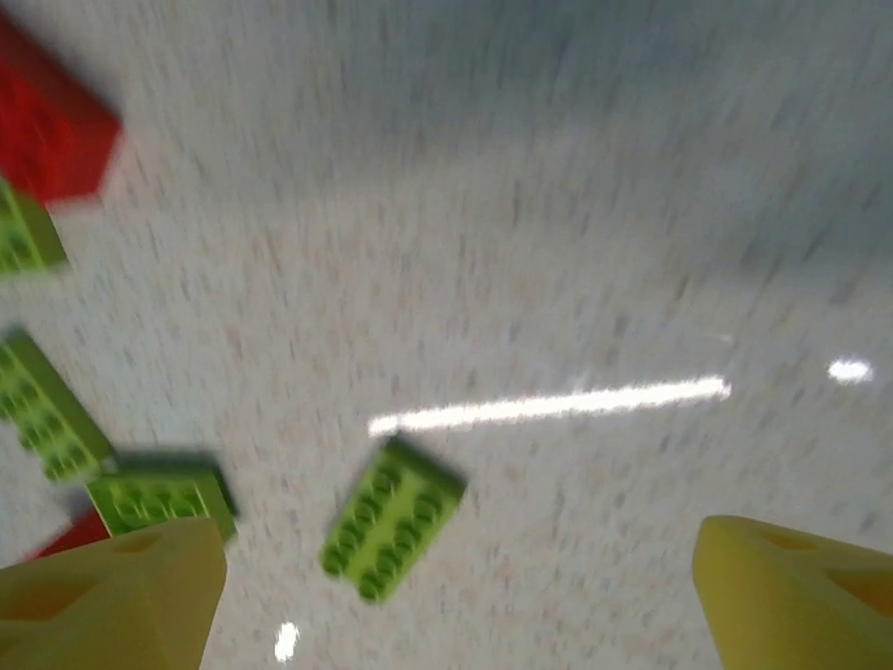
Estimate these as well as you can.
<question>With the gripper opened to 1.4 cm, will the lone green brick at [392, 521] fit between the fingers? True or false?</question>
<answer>False</answer>
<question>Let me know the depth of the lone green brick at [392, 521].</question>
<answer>That's 186 mm.</answer>
